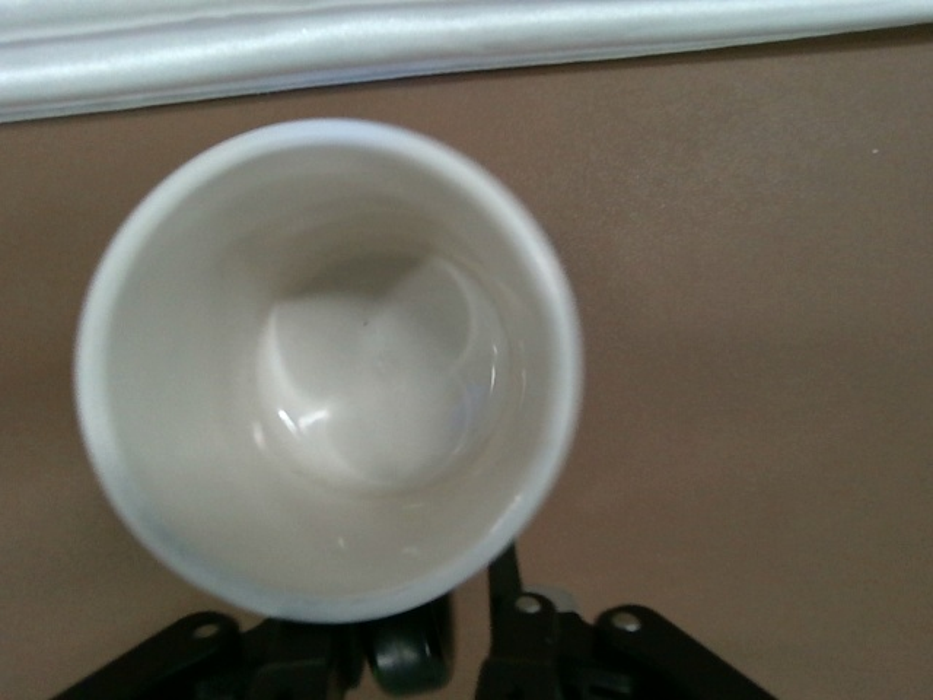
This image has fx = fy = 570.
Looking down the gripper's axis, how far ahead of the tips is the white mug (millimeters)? 23
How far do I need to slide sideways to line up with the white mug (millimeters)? left 34
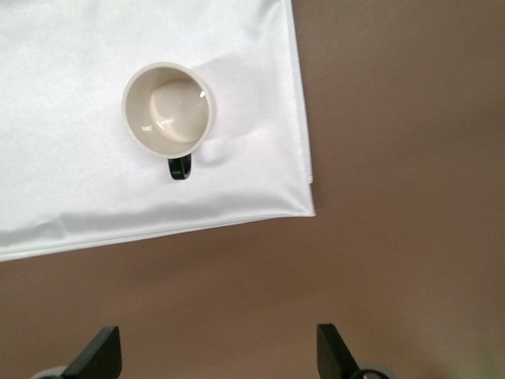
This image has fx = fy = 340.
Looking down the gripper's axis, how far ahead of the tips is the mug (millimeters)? 279
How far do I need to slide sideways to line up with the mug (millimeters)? left 80
